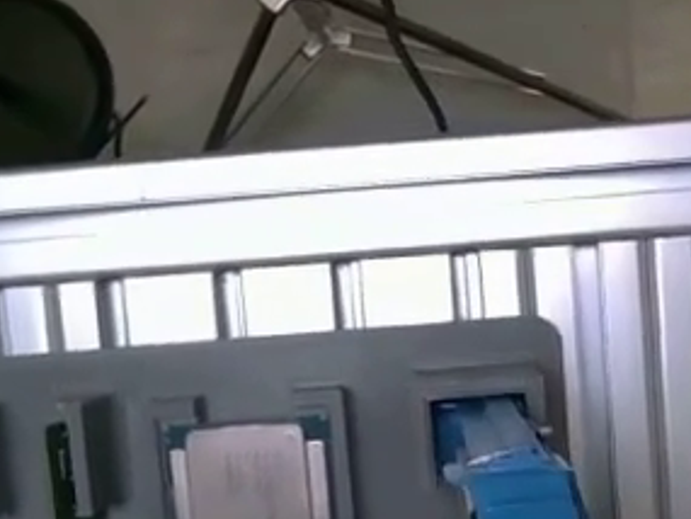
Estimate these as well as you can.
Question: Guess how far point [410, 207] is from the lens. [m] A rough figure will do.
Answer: 0.31 meters.

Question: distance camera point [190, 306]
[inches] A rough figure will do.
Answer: 13 inches.

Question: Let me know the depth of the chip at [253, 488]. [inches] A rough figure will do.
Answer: 12 inches.

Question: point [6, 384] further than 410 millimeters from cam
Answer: Nope.

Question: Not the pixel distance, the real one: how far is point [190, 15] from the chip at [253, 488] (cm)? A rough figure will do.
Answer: 95 centimeters.

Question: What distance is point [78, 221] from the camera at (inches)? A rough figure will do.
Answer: 13 inches.

